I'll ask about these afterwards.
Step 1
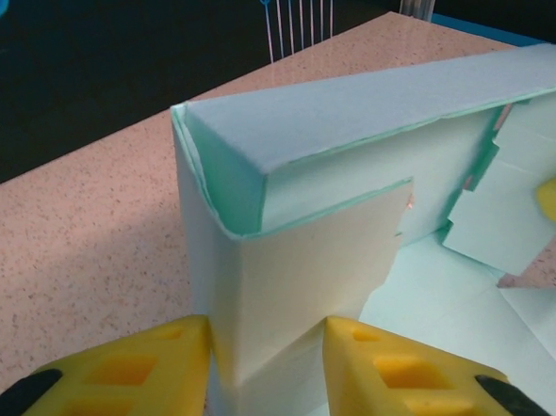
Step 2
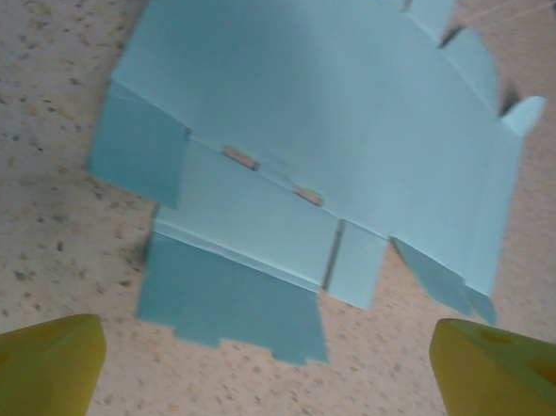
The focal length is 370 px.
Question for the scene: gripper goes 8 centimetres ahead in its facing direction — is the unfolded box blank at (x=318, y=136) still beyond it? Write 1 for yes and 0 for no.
1
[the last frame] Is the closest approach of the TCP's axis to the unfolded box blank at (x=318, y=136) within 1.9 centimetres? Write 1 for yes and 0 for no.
0
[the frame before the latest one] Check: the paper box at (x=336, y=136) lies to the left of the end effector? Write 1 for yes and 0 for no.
0
